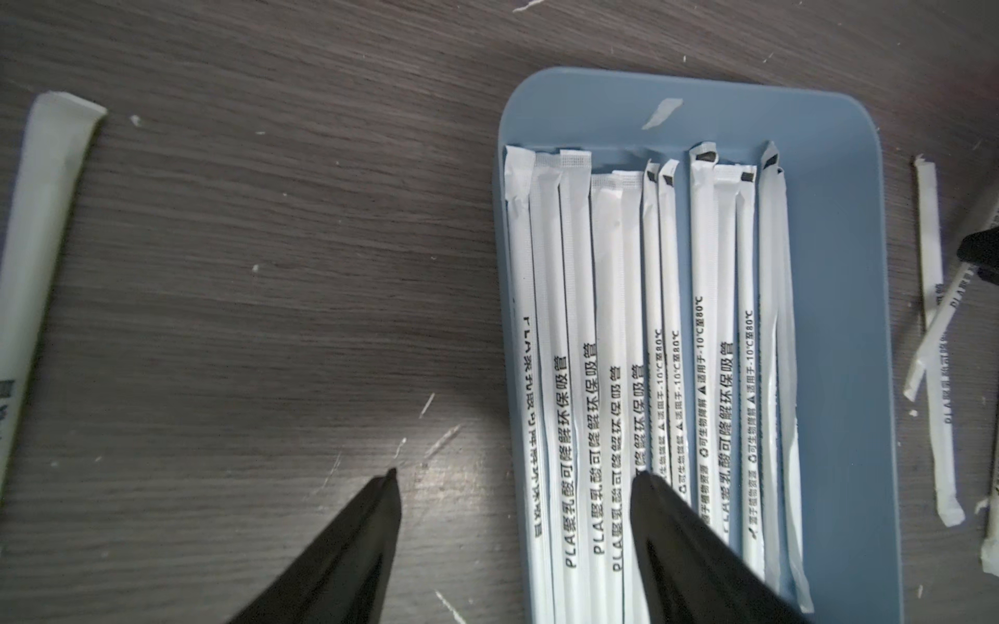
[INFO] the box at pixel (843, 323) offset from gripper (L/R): 17.6 centimeters right
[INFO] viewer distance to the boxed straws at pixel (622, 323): 16.1 centimeters
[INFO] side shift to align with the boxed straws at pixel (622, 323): 5.4 centimeters right
